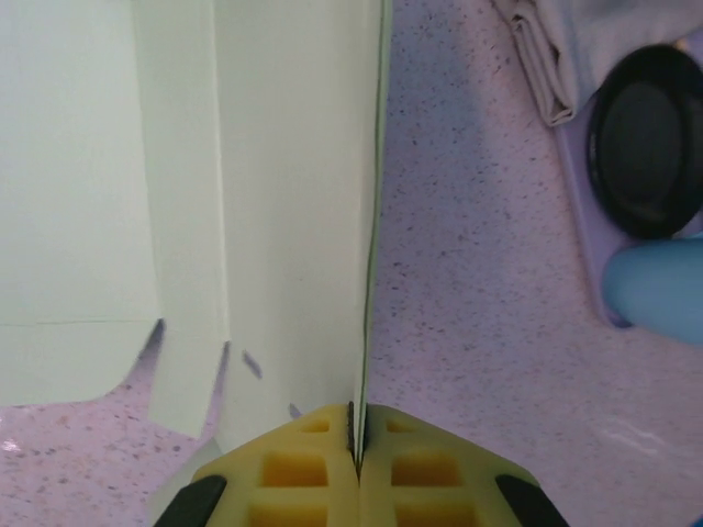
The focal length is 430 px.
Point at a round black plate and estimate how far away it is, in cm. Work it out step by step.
Position in the image: (645, 131)
Endpoints: (644, 48), (644, 237)
Apparent span = 237 - 48 = 189 px
Real span ~ 14.4 cm
Distance from the camera = focal length * real span / apparent span = 430 * 14.4 / 189 = 32.8 cm
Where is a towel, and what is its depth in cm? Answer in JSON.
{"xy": [569, 41], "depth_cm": 26.5}
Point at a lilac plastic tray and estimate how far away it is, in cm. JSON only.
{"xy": [601, 238], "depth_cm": 34.8}
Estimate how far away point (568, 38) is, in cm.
26.4
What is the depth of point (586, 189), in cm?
33.3
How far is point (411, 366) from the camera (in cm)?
30.2
